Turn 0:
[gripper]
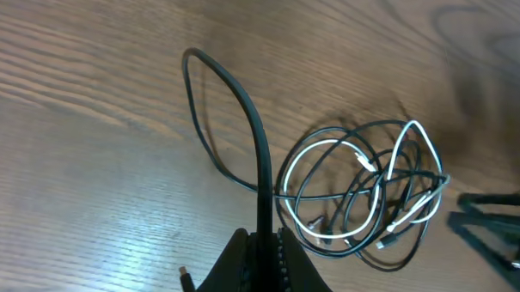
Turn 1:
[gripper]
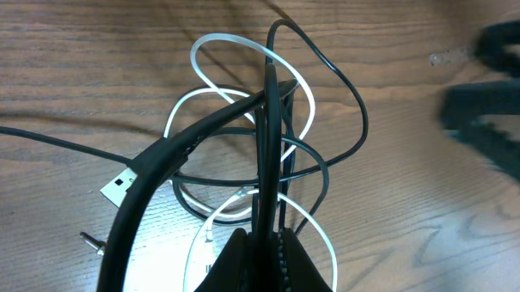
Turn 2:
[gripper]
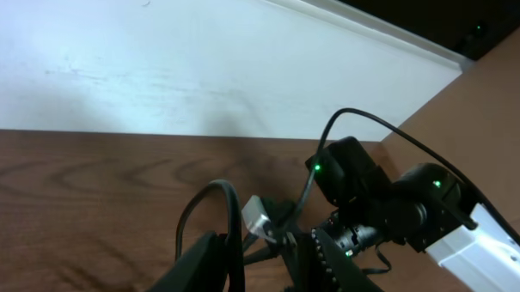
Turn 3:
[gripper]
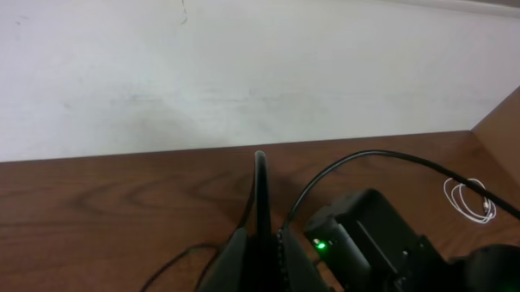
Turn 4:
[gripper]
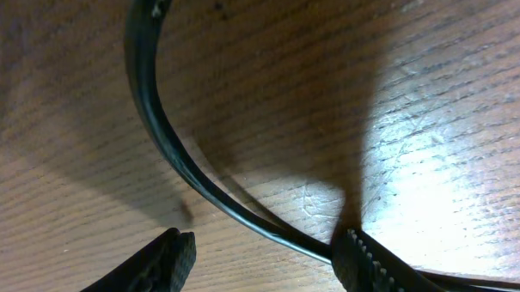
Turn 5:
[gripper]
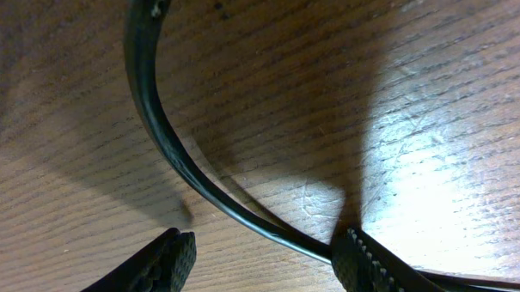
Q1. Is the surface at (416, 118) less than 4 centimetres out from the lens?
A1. no

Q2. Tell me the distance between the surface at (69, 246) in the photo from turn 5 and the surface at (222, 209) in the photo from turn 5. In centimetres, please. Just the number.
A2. 7.3

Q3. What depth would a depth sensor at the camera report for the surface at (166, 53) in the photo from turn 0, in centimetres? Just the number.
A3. 31.3

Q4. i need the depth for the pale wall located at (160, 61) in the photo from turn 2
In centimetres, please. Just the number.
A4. 47.4

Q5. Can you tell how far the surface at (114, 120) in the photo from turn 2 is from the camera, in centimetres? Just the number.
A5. 55.3

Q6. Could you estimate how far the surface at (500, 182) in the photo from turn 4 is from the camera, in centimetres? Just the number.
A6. 7.5

